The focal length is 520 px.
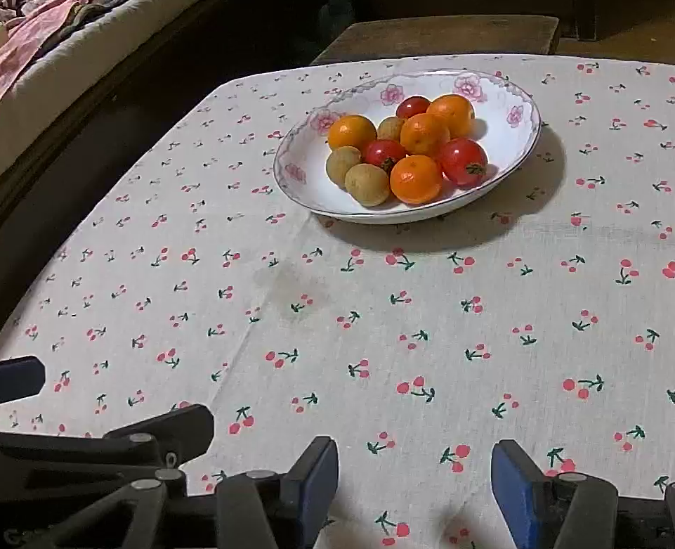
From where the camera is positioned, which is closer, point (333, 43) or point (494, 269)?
point (494, 269)

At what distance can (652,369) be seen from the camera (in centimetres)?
21.5

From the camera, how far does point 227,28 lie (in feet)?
2.50

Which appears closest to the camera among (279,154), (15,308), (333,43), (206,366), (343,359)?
(343,359)

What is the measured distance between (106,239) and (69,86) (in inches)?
8.35

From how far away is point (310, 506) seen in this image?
0.10m

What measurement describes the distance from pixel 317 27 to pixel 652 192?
3.024 ft

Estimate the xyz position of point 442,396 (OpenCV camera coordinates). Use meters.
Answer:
(0.051, 0.059, 0.246)

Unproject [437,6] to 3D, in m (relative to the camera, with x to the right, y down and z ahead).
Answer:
(0.208, -0.621, 1.077)

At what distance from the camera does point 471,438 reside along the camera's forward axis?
226mm

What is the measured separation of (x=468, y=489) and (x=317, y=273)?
0.553 ft

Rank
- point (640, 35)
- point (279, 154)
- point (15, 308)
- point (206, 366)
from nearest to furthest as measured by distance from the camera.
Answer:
point (206, 366)
point (279, 154)
point (15, 308)
point (640, 35)

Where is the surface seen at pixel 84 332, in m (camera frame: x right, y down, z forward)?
(-0.194, 0.039, 0.365)

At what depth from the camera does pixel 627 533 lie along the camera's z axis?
0.07 m

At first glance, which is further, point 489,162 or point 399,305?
point 489,162

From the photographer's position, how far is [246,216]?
0.40 m

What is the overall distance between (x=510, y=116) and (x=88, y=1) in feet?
1.85

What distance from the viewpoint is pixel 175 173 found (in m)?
0.48

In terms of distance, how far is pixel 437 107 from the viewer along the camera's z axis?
359 millimetres

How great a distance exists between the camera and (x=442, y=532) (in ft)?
0.66

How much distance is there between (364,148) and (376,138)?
0.01 metres

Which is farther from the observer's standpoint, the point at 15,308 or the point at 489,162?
the point at 15,308

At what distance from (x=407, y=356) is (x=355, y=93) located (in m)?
0.25
